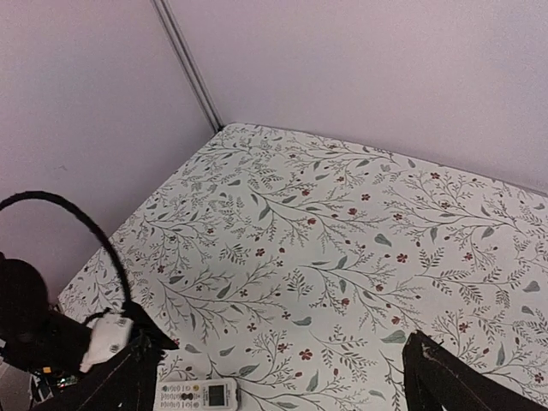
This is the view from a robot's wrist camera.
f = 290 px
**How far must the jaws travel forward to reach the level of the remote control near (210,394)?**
About 0.130 m

